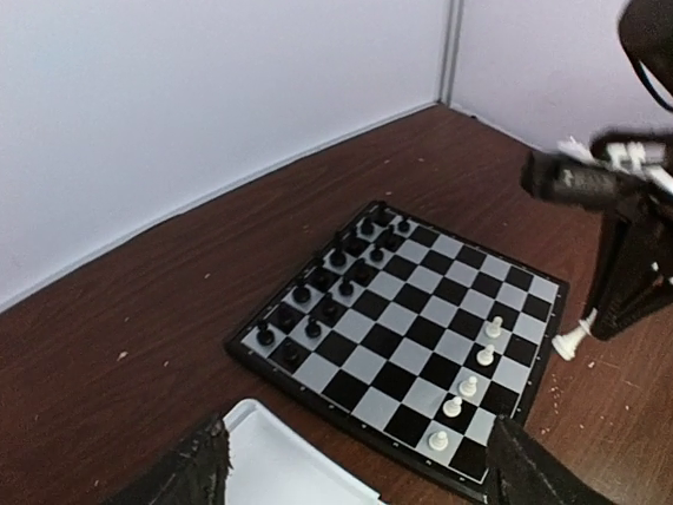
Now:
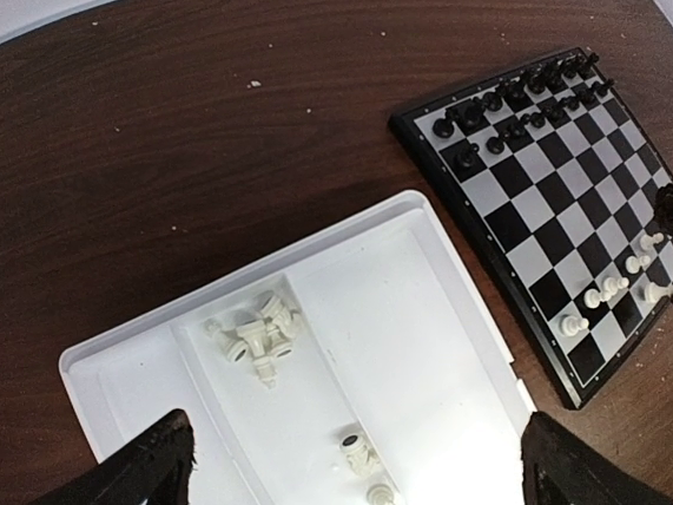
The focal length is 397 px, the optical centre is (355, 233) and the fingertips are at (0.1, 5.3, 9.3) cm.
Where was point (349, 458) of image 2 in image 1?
out of view
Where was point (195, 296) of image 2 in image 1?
out of view
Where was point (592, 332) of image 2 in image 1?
[466, 434]
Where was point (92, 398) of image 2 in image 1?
out of view
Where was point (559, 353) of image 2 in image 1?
[439, 468]
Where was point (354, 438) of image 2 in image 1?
out of view
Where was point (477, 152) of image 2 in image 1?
[299, 343]
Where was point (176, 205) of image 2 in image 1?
[92, 466]
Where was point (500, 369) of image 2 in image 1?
out of view
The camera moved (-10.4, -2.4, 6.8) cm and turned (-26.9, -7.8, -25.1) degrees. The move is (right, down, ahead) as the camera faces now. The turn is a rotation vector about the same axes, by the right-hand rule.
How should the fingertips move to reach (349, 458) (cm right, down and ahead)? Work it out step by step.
Same point in image 1: out of view, so can't triangulate
Depth ≈ 23.4 cm
Right of the camera ≈ -0.4 cm
Down from the camera ≈ 14.9 cm
From the fingertips = (right, down, depth) − fingertips = (-0.4, 14.9, 23.4) − (0.1, 5.3, 9.3) = (-0.5, 9.6, 14.1) cm
Would closing now pinch that exact spot? no
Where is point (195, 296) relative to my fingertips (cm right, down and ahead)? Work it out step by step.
Same point in image 1: out of view, so can't triangulate
Depth ≈ 22.4 cm
Right of the camera ≈ -9.7 cm
Down from the camera ≈ 3.8 cm
From the fingertips = (right, down, depth) − fingertips = (-9.7, 3.8, 22.4) − (0.1, 5.3, 9.3) = (-9.8, -1.5, 13.1) cm
Would closing now pinch that exact spot? no
